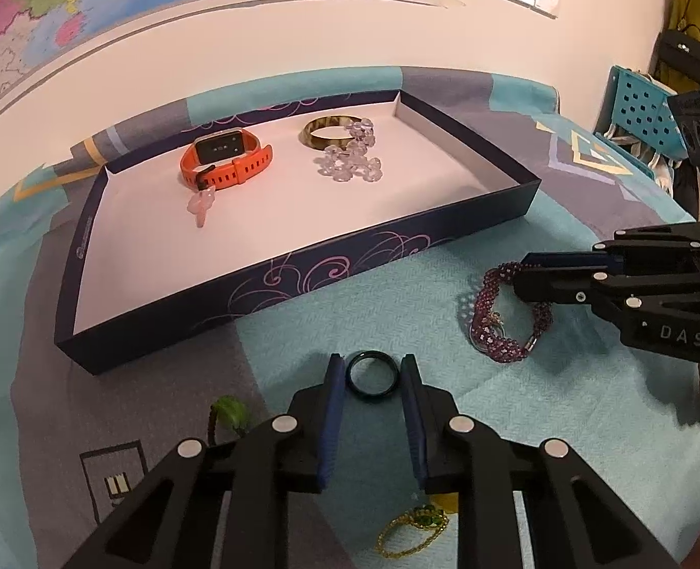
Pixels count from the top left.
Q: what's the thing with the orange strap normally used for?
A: It's worn on the wrist to tell the time or track activity.
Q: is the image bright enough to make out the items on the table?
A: Yes, well lit and fairly clear.
Q: Identify whichever of the navy tray located at (316, 283) and the green trinket located at (227, 411) lies farther from the camera.
A: the navy tray
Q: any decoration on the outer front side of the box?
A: Yes, it has pink and purple swirly lines on it.
